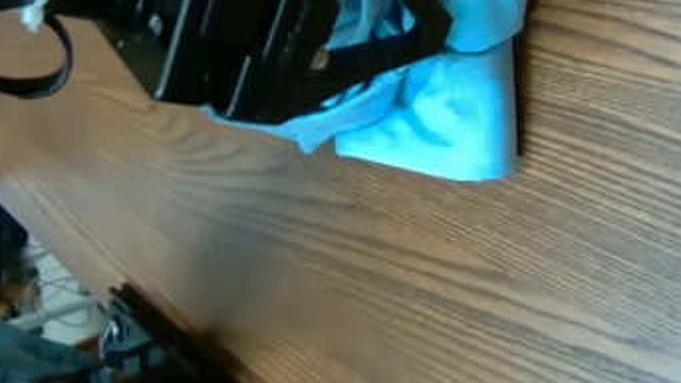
**Question:** What's the depth to the point at (255,30) in centimetres?
**Answer:** 16.4

**Question:** Where in the image do you see the shirt, and how far from the camera (in centimetres)?
**Answer:** (443,127), 29.5 cm

**Question:** Say the depth of the point at (263,324). In centimetres, please.
**Answer:** 50.0

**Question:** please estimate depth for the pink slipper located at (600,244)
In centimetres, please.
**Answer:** Not found

